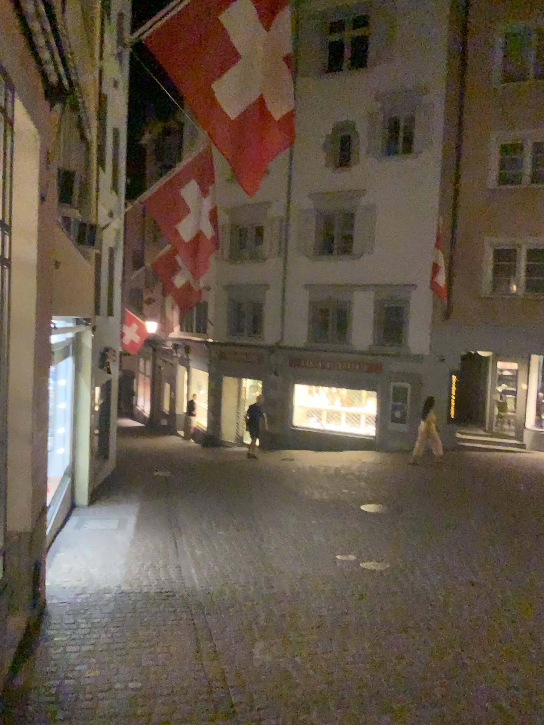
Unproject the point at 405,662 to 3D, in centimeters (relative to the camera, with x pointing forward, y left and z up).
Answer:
(384, -85, -195)

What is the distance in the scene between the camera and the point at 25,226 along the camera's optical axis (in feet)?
13.1

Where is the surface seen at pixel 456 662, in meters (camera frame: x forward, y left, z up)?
(3.84, -1.17, -1.95)

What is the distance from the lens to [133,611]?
468cm

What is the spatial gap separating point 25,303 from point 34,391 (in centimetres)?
66

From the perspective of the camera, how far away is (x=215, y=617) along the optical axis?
459 cm

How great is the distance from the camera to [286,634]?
4.28m

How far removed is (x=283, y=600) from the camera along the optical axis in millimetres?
4941

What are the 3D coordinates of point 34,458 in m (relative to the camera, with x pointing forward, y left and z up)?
(4.37, 1.71, -0.75)

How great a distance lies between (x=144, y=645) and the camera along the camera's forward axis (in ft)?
13.4

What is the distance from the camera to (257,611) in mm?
4703

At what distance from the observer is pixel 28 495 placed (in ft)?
13.6

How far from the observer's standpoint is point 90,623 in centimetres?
444

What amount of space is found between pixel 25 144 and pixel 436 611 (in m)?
4.38
